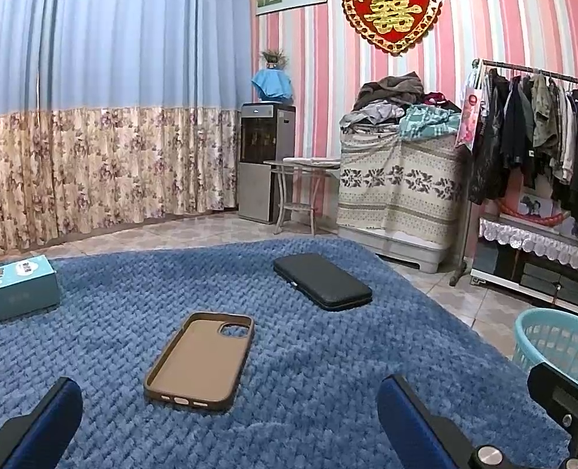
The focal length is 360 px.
distance from the teal box @ [16, 289] to the brown phone case @ [200, 362]	0.25 meters
the brown phone case @ [200, 362] distance from viewpoint	0.31 meters
range to the teal box @ [16, 289]	0.34 meters
front-most of the black pouch @ [323, 282], the point at [128, 3]	The black pouch @ [323, 282]
